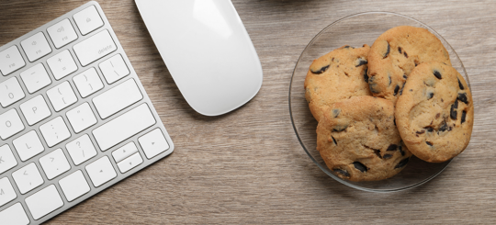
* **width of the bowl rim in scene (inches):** 5
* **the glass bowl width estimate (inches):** 5
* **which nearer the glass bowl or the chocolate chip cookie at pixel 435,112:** chocolate chip cookie
